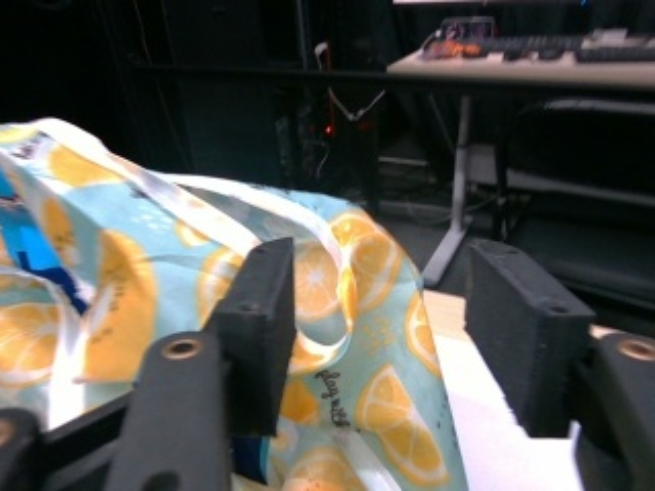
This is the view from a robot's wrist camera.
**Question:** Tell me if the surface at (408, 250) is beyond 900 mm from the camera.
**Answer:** Yep

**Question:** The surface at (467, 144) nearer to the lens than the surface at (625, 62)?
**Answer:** Nope

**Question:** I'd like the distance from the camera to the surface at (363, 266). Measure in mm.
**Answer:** 154

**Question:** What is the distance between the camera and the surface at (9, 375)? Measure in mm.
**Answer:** 158

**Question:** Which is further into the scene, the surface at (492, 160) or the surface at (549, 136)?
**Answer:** surface at (492, 160)

